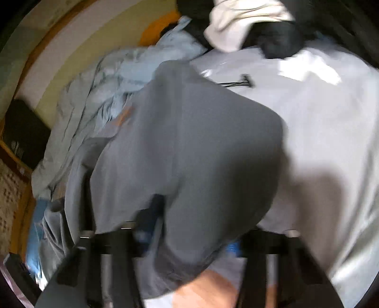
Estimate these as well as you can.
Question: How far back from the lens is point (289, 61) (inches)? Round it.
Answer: 7 in

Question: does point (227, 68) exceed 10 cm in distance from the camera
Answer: yes

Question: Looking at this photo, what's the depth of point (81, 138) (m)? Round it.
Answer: 0.65 m

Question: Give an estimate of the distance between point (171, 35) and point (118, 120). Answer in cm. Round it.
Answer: 43 cm

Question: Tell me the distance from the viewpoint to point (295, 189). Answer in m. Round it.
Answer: 0.09 m

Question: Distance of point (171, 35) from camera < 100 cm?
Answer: yes

